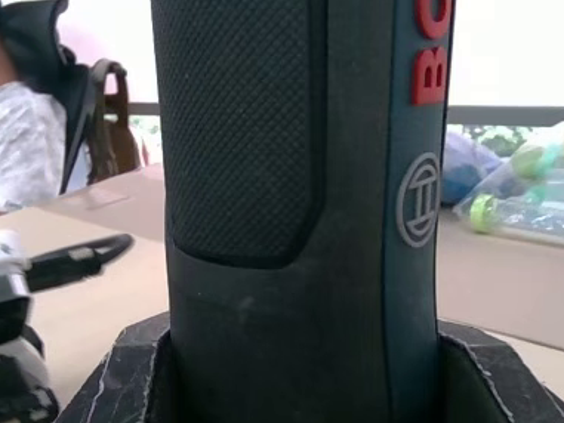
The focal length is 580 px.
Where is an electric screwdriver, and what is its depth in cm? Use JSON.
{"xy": [302, 28], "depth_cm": 5.9}
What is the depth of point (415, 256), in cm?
7.0
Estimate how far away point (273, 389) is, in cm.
7.1
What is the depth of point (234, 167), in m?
0.066
